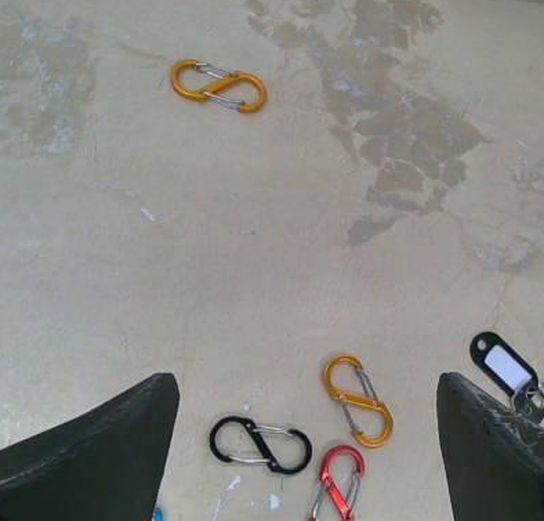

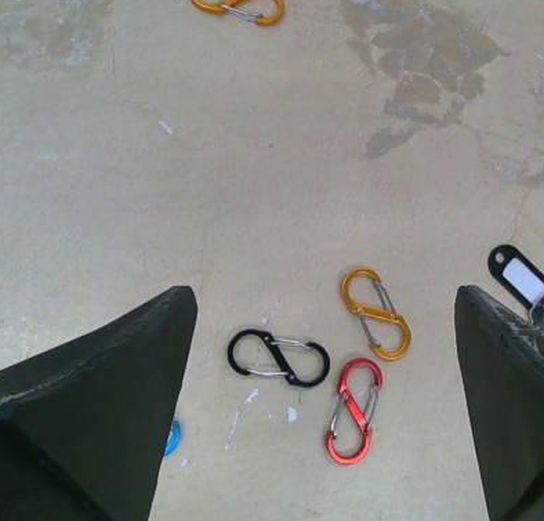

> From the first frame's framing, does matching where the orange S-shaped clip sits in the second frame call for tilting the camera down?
yes
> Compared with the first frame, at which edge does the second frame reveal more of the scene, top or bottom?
bottom
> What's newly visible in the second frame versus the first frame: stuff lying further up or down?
down
